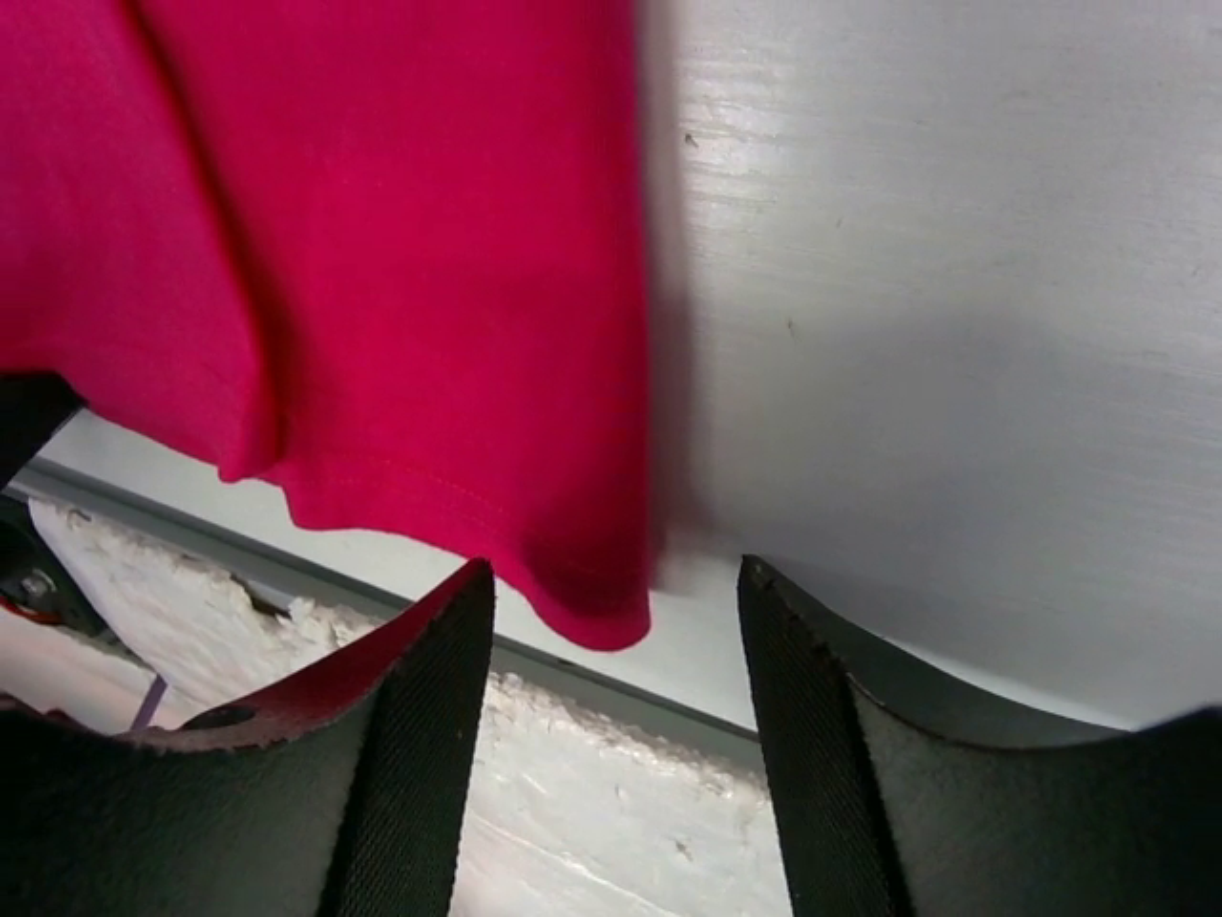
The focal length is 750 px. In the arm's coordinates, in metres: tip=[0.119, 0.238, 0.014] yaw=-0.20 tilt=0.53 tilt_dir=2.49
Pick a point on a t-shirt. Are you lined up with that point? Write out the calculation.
T-shirt: at (325, 239)
Spot straight below the gripper: (619, 560)
Gap right in the image ~ -0.060 m
Gap up in the image ~ 0.055 m
Image right, in the arm's axes = (cos(yaw), sin(yaw)) = (cos(-0.20), sin(-0.20)) = (0.980, -0.199)
Image up, in the arm's axes = (-sin(yaw), cos(yaw)) = (0.199, 0.980)
Move = gap right * image right + gap up * image up = -0.060 * (0.980, -0.199) + 0.055 * (0.199, 0.980) = (-0.048, 0.066) m
Goal = tip + move = (0.119, 0.238) + (-0.048, 0.066) = (0.071, 0.304) m
Distance to move = sqrt((-0.048)**2 + 0.066**2) = 0.082 m
Lined up (within 0.02 m)? 0.082 >= 0.02, so no
